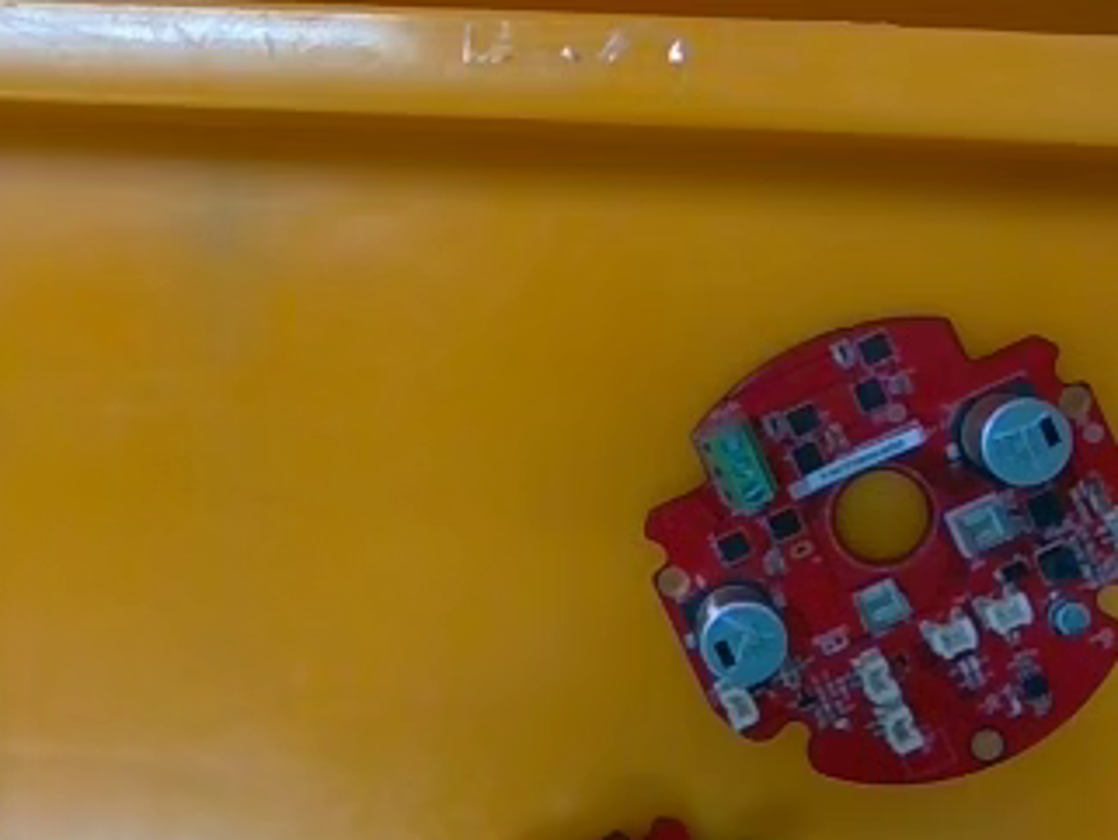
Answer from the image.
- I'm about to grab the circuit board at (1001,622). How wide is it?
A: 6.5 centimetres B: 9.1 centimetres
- B
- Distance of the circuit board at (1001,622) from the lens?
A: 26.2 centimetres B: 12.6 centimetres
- A
